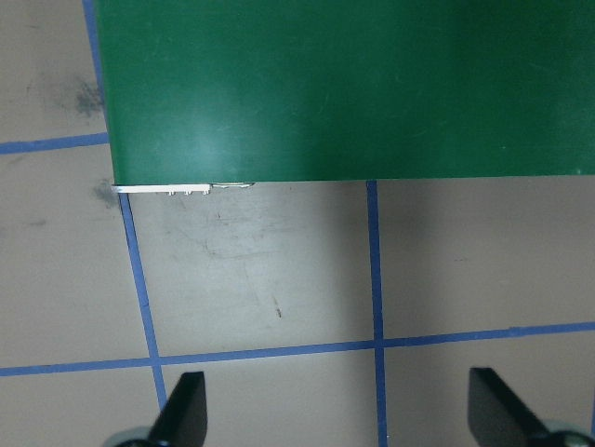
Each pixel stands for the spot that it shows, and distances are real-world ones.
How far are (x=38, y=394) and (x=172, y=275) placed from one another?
210 millimetres

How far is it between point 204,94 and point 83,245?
0.698 feet

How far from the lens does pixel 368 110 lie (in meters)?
0.337

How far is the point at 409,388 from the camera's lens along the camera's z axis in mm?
471

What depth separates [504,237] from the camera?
0.432 meters

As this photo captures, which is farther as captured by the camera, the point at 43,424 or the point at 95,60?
the point at 43,424

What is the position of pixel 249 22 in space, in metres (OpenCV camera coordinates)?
(-0.039, -0.149, 0.321)

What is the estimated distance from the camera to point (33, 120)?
40.4cm

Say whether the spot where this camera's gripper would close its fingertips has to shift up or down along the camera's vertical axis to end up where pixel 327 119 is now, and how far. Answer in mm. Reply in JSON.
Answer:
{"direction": "up", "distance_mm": 139}

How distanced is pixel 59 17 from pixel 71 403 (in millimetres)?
396

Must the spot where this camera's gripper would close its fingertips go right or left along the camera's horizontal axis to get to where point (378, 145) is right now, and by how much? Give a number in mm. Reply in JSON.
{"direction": "right", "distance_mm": 50}

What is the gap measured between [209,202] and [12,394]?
313 mm

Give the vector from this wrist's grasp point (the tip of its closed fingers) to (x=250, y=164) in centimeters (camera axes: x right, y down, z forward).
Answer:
(-5.3, -10.5, 18.4)

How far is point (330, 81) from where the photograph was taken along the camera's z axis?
1.089 ft

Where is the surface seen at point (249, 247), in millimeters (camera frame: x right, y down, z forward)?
(-52, 25, 433)

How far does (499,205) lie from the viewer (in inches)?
16.69

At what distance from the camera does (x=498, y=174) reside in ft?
1.148

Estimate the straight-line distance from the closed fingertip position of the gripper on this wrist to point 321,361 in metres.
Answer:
0.316

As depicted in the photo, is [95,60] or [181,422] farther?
[95,60]

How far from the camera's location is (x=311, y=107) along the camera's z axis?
1.101ft

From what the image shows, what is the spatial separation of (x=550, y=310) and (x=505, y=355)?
0.220ft

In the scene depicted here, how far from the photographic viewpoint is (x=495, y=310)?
17.74 inches

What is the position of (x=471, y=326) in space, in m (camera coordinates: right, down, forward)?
(0.180, 0.109, 0.454)

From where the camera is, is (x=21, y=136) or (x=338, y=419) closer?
(x=21, y=136)

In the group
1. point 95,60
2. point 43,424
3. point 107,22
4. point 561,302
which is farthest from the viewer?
point 43,424

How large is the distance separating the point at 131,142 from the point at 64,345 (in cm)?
25.6

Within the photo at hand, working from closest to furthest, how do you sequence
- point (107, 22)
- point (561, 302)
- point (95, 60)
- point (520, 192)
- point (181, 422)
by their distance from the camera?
point (181, 422), point (107, 22), point (95, 60), point (520, 192), point (561, 302)
